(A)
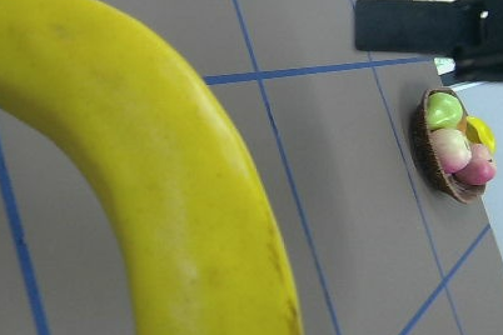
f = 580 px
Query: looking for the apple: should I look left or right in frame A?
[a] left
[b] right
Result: b
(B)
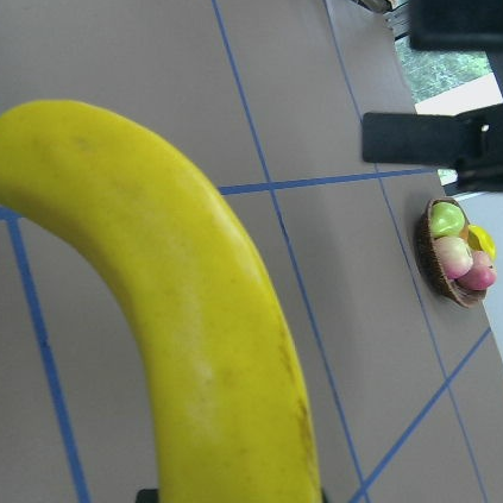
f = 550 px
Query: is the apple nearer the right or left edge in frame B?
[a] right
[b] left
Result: a
